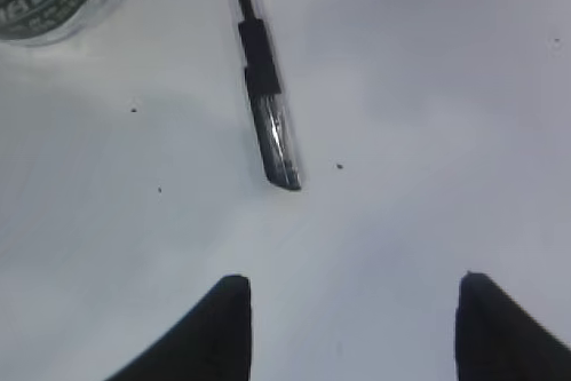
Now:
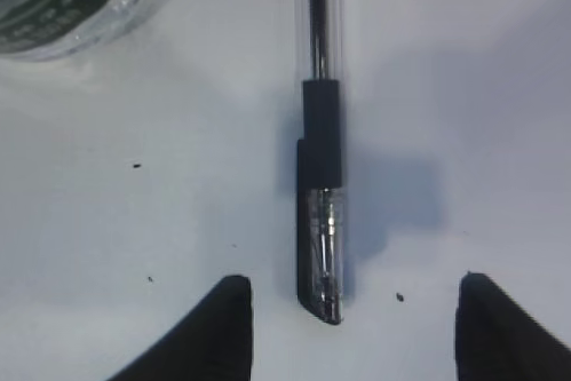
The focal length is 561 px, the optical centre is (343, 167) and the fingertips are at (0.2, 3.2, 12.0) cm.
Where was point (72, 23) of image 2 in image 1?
[76, 6]
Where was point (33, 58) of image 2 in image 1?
[49, 41]
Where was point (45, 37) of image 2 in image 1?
[61, 18]
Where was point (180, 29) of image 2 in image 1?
[144, 7]
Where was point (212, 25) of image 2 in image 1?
[166, 1]
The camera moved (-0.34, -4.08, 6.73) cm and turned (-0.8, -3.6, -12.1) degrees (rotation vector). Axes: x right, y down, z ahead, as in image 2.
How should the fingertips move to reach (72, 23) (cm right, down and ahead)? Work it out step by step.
Same point in image 1: (76, 6)
Lens distortion: small
Without the rotation = (76, 6) rotated by (0.8, 3.6, 12.1) degrees = (156, -46)
Parallax in x = 156 - 72 = 84 px
Pixels from centre = 156 - 343 = -187 px
Depth = (focal length · move right - pixels from centre · move ahead) / parallax = (561 · (-0.34) - (-187) · 6.73) / 84 = (-190.74 - (-1258.51)) / 84 = 1067.77 / 84 = 12.7 cm
Right of the camera = (x - centre x) · depth / focal length = (72 - 343) · 12.7 / 561 = -6.1 cm
Down from the camera = (y - centre y) · depth / focal length = (23 - 167) · 12.7 / 561 = -3.3 cm
Offset = (right, down, depth) - fingertips = (-6.1, -3.3, 12.7) - (0.2, 3.2, 12.0) = (-6.3, -6.5, 0.7) cm
Between the fingers? no
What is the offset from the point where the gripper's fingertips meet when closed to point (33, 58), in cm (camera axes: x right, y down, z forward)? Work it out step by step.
Same point in image 1: (49, 41)
Lens distortion: small
Without the rotation = (49, 41) rotated by (0.8, 3.6, 12.1) degrees = (124, -17)
Parallax in x = 124 - 33 = 91 px
Pixels from centre = 124 - 343 = -219 px
Depth = (focal length · move right - pixels from centre · move ahead) / parallax = (561 · (-0.34) - (-219) · 6.73) / 91 = (-190.74 - (-1473.87)) / 91 = 1283.13 / 91 = 14.1 cm
Right of the camera = (x - centre x) · depth / focal length = (33 - 343) · 14.1 / 561 = -7.8 cm
Down from the camera = (y - centre y) · depth / focal length = (58 - 167) · 14.1 / 561 = -2.7 cm
Offset = (right, down, depth) - fingertips = (-7.8, -2.7, 14.1) - (0.2, 3.2, 12.0) = (-8.0, -5.9, 2.1) cm
Between the fingers? no
